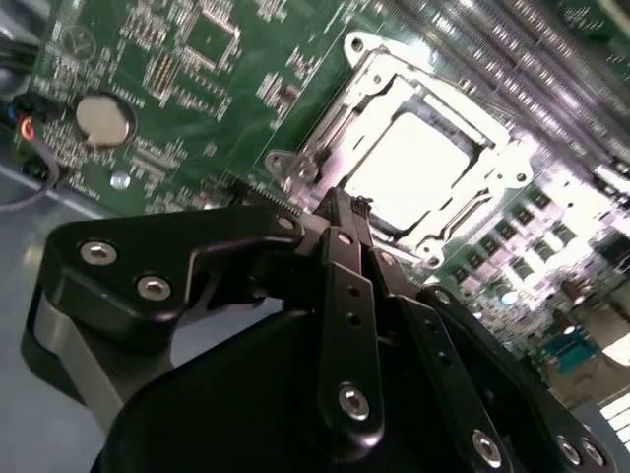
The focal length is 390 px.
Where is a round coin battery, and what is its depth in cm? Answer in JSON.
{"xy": [104, 116], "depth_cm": 15.1}
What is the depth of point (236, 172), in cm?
17.1
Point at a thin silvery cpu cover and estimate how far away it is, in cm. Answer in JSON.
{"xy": [463, 116], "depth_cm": 15.6}
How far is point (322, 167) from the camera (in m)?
0.162
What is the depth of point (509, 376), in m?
0.092
